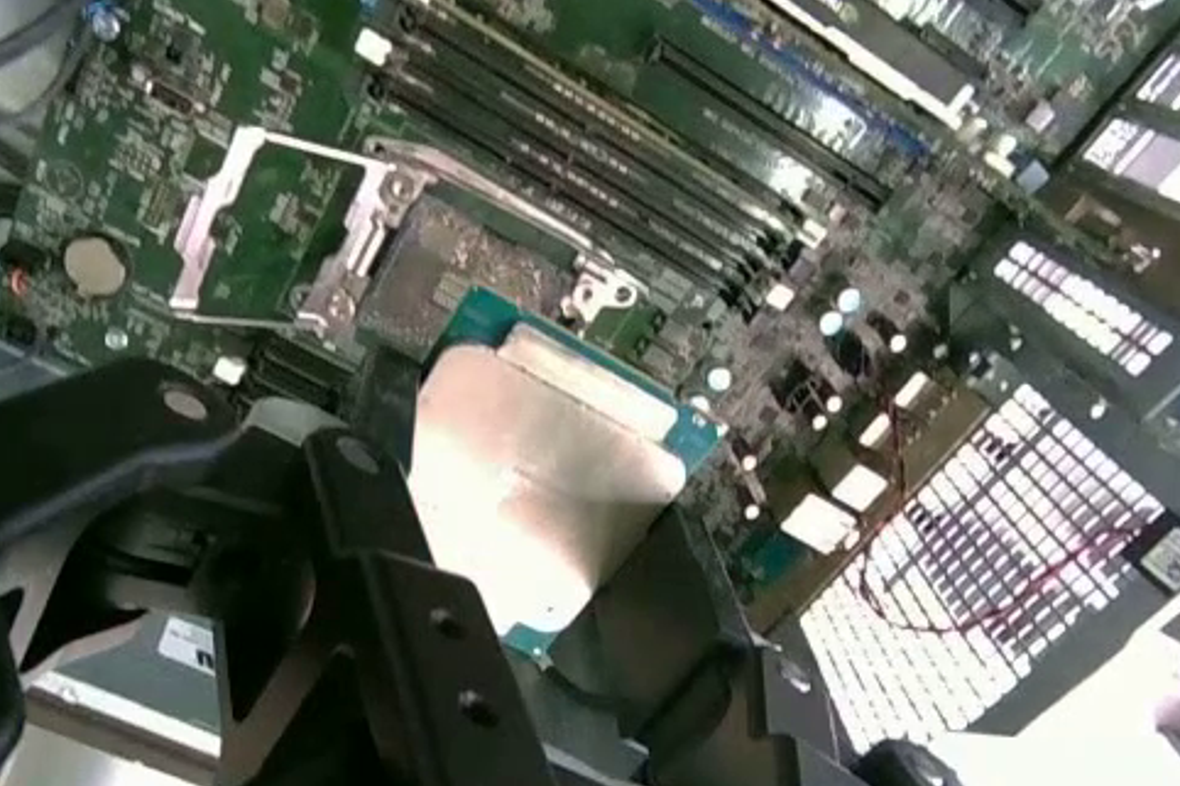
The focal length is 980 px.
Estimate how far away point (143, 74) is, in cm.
28.6
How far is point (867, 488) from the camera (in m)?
0.34
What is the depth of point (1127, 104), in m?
0.29
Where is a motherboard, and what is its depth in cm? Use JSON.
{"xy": [728, 167], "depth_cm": 30.5}
